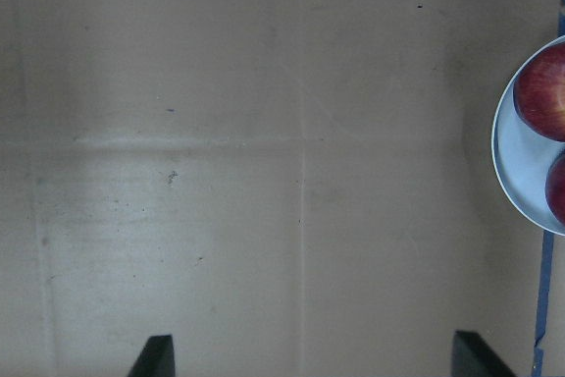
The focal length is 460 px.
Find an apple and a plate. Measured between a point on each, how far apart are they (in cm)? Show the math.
Apple: pixel (550, 91), depth ≈ 34.1 cm
Plate: pixel (524, 155), depth ≈ 40.7 cm
Gap in the image plane ≈ 4.7 cm
Depth gap = 40.7 − 34.1 = 6.6 cm
Distance = √(gap in the image plane² + depth gap²) = √(4.7² + 6.6²) = 8.1 cm
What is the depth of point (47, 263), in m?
0.44
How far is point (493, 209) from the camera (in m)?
0.42
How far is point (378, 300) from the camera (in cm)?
43.9
